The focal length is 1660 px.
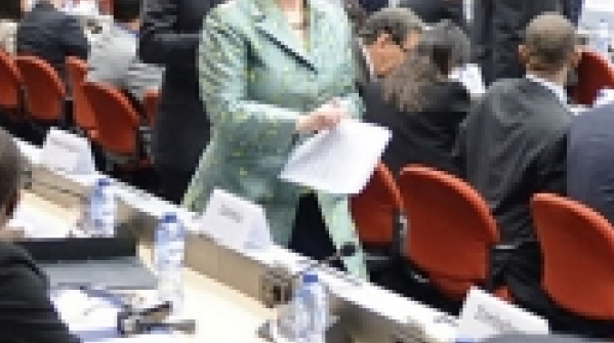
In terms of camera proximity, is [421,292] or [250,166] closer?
[250,166]

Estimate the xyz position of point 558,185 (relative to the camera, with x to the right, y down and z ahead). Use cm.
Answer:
(82, 5, 542)

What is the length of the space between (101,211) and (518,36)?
155 inches

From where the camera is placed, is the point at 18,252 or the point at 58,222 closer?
the point at 18,252

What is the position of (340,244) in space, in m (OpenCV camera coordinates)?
(0.09, 0.20, 4.59)

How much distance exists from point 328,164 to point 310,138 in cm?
11

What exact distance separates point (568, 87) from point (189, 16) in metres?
4.33

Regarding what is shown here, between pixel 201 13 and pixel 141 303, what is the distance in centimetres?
139

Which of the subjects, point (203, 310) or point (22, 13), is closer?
point (203, 310)

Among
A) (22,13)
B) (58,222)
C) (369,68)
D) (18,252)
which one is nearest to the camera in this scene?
(18,252)

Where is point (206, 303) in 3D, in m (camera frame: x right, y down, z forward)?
(-0.25, 0.33, 4.13)

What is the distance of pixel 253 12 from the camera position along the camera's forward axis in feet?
14.3

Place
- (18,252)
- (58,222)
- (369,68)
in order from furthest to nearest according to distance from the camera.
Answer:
(369,68)
(58,222)
(18,252)

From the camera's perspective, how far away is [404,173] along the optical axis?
5.38 metres

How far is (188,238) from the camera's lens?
447 cm

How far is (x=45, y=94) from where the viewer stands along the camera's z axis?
28.4 feet

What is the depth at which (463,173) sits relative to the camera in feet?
19.6

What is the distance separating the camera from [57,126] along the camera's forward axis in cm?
877

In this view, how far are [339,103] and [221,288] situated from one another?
567 millimetres

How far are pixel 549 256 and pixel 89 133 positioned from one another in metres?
4.03

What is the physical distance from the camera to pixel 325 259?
4.53 meters

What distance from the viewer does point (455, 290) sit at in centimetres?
548

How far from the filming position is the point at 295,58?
4.41m
